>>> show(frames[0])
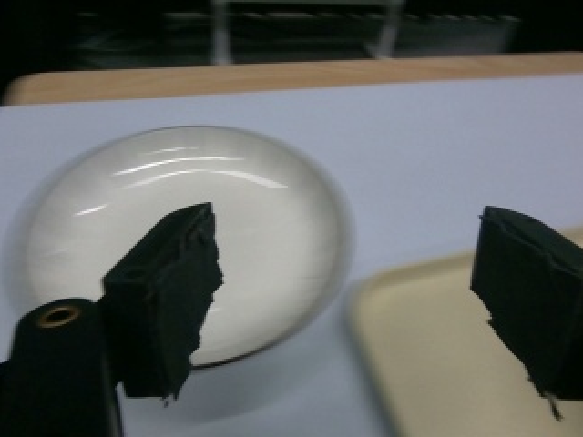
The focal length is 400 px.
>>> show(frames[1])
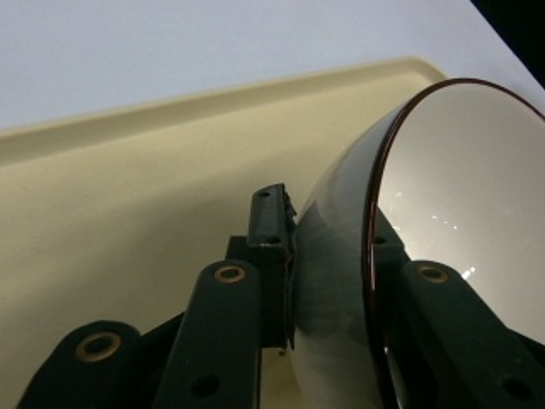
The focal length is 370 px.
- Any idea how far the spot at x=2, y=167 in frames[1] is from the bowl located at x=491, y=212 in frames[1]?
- approx. 0.208 m
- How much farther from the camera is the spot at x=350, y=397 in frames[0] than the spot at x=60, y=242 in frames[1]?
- 0.066 m
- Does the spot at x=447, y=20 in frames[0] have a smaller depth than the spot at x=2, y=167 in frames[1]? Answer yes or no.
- no
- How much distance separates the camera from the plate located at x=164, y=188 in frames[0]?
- approx. 0.281 m
